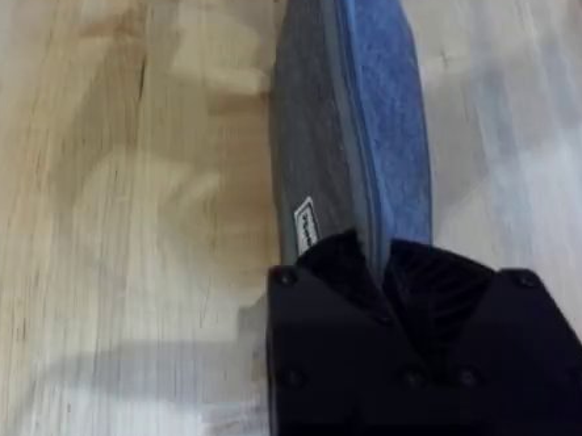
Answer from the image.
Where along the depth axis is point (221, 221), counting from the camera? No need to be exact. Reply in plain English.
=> Along the camera's viewing axis, point (221, 221) is 29 centimetres out.
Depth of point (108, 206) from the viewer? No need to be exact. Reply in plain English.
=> The distance between the lens and point (108, 206) is 29 centimetres.
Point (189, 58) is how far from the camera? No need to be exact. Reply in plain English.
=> The distance from the camera to point (189, 58) is 33 centimetres.
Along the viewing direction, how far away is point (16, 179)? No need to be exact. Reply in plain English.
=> From where the picture was taken, point (16, 179) is about 29 centimetres away.
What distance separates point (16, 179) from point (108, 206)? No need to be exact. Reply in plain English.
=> The Euclidean distance from point (16, 179) to point (108, 206) measures 6 centimetres.
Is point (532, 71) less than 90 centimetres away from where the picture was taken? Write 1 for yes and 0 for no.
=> 1
